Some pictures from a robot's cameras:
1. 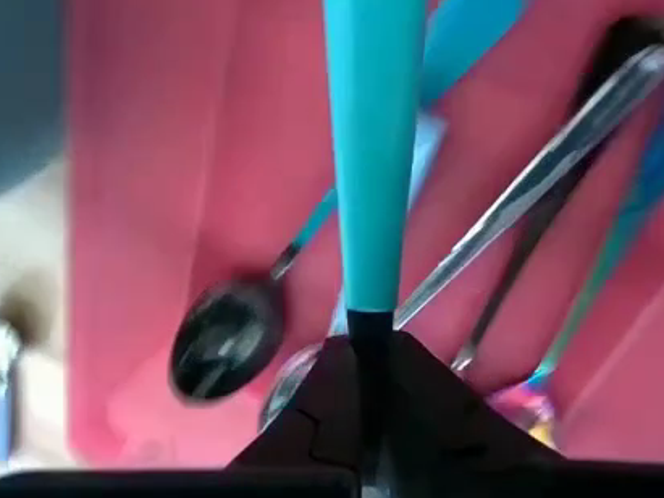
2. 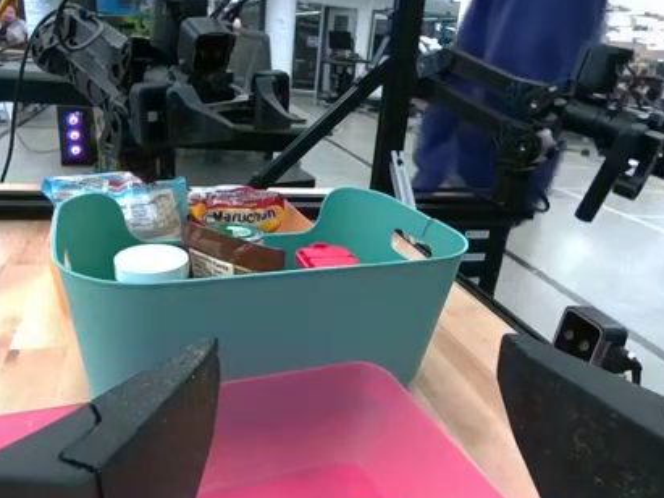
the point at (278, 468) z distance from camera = 308mm
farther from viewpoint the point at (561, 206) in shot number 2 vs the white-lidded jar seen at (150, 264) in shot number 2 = The point at (561, 206) in shot number 2
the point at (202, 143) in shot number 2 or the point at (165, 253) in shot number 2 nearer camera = The point at (165, 253) in shot number 2
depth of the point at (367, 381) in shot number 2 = 308mm
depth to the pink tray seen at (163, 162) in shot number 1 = 209mm
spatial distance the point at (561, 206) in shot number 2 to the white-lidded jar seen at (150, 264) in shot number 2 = 4796mm
